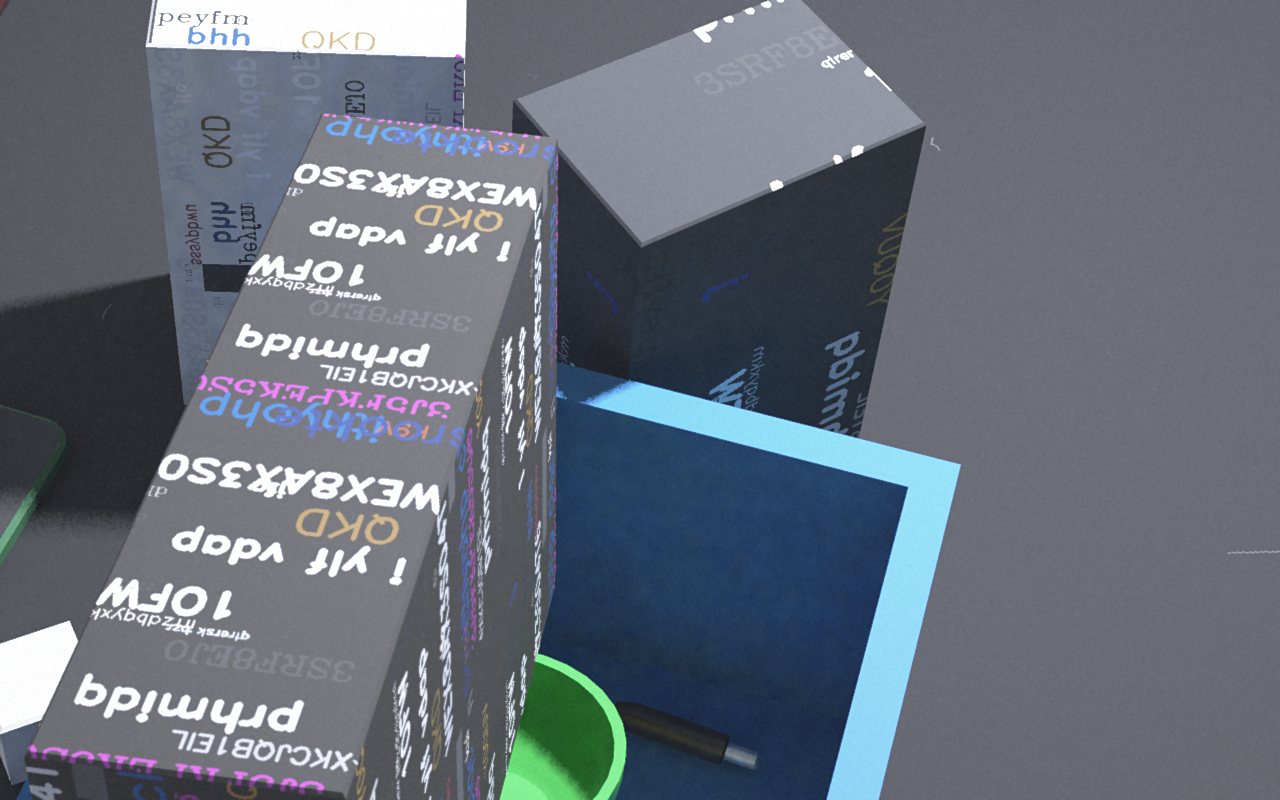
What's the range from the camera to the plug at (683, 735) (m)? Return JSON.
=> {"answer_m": 0.752}
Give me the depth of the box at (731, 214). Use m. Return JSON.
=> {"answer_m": 0.685}
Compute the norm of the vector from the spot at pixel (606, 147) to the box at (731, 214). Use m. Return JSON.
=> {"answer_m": 0.041}
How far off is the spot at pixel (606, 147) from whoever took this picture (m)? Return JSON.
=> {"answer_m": 0.694}
